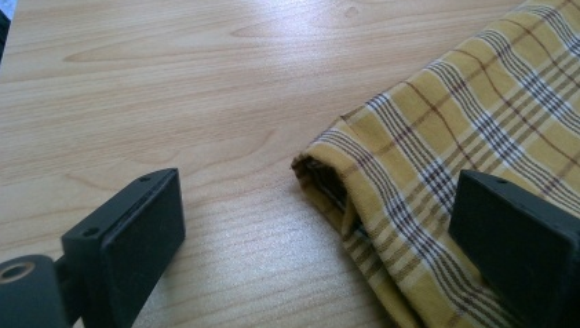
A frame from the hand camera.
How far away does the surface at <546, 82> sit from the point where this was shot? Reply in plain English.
The estimated depth of the surface at <546, 82> from the camera is 12.2 centimeters.

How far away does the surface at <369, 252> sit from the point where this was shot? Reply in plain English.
The estimated depth of the surface at <369, 252> from the camera is 8.4 centimeters.

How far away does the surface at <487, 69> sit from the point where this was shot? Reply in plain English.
The estimated depth of the surface at <487, 69> from the camera is 11.8 centimeters.

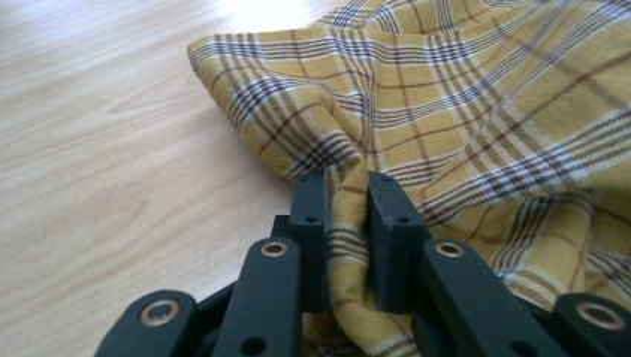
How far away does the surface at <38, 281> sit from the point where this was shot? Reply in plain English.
The estimated depth of the surface at <38, 281> from the camera is 11.7 centimeters.

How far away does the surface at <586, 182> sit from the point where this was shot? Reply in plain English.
The estimated depth of the surface at <586, 182> from the camera is 7.9 centimeters.

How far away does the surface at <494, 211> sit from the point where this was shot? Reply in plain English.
The estimated depth of the surface at <494, 211> from the camera is 8.8 centimeters.

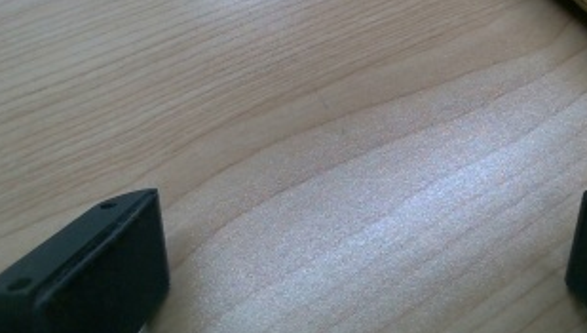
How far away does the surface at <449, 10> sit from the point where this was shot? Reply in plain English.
The estimated depth of the surface at <449, 10> from the camera is 13.5 centimeters.

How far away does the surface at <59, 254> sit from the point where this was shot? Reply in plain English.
The estimated depth of the surface at <59, 254> from the camera is 6.4 centimeters.

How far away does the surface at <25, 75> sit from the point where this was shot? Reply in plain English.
The estimated depth of the surface at <25, 75> from the camera is 13.3 centimeters.

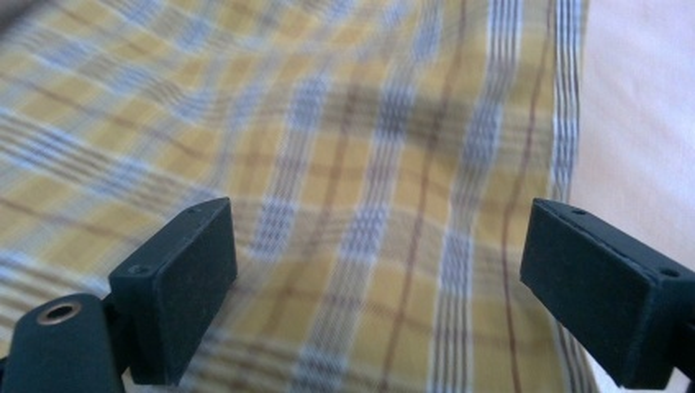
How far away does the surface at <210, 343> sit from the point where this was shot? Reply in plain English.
The estimated depth of the surface at <210, 343> from the camera is 10.6 centimeters.

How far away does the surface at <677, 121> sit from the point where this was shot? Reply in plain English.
The estimated depth of the surface at <677, 121> from the camera is 14.2 centimeters.

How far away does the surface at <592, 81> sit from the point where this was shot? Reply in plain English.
The estimated depth of the surface at <592, 81> from the camera is 15.9 centimeters.

